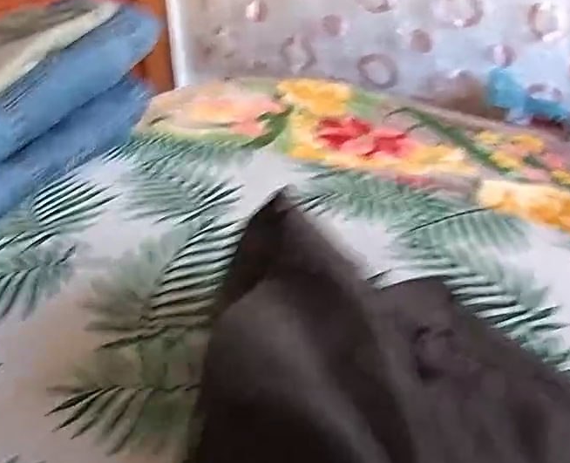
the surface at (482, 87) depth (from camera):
1.870 m
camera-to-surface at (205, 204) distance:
0.318 m
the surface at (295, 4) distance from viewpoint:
2.027 m
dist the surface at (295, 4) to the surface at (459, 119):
1.004 m
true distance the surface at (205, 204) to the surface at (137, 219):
0.040 m
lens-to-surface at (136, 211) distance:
0.312 m
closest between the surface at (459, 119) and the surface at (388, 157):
the surface at (388, 157)
